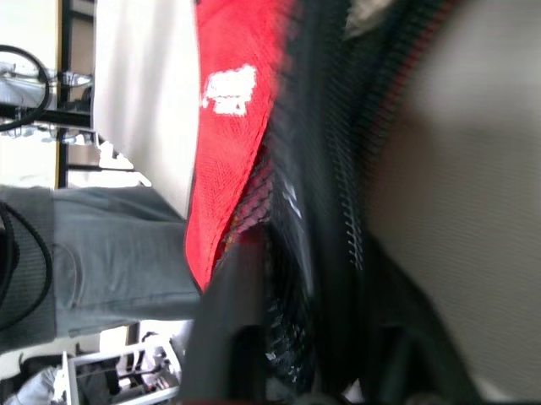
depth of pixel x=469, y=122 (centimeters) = 8.3
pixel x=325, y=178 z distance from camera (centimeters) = 6.6
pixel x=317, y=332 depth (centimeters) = 6.4
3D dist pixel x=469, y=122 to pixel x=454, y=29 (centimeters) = 2.4
